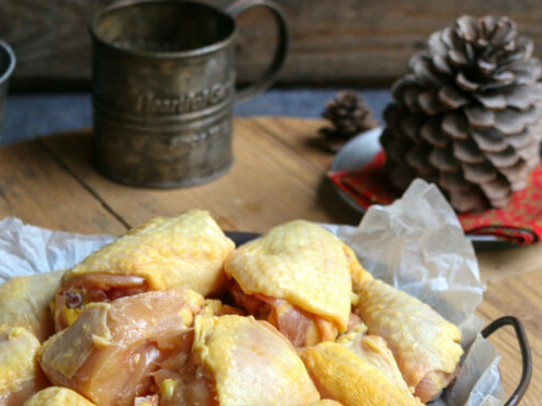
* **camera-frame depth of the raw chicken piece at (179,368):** 32 inches
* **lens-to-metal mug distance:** 41 inches
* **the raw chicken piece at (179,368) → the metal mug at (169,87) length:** 12 inches
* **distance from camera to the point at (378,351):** 33 inches
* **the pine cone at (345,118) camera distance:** 45 inches
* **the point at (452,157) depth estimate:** 41 inches
